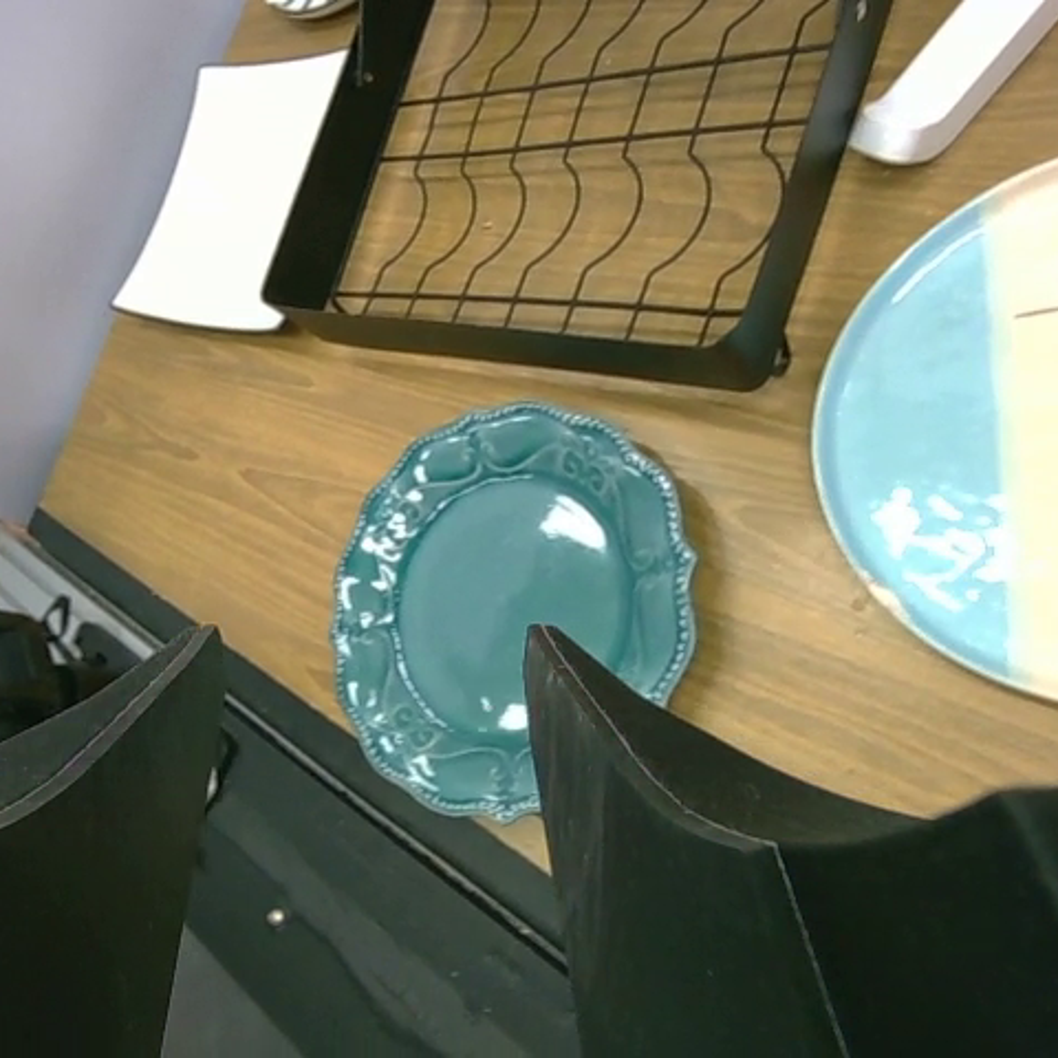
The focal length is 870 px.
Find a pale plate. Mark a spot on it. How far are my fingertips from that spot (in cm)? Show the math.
Where the fingertips would meet: pixel (369, 648), depth ≈ 14.9 cm
Pale plate: pixel (959, 408), depth ≈ 32.6 cm
Forward = object depth − fingertip depth = 32.6 − 14.9 = 17.7 cm
Right of the fingertips ≈ 21.8 cm
Down from the fingertips ≈ -6.7 cm
Total distance = √(forward² + right² + down²) = √(17.7² + 21.8² + (-6.7)²) = 28.9 cm
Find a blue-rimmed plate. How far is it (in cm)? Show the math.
Location: (523, 516)
Opposite edges: (356, 727), (660, 470)
Size in the image = √((660 − 356)² + (727 − 470)²) = 398 px
Physical size ≈ 20.1 cm
Distance = focal length × physical size / size in the image = 870 × 20.1 / 398 = 43.9 cm
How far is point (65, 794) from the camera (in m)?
0.081
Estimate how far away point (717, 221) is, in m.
0.395
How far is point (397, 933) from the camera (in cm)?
43.6
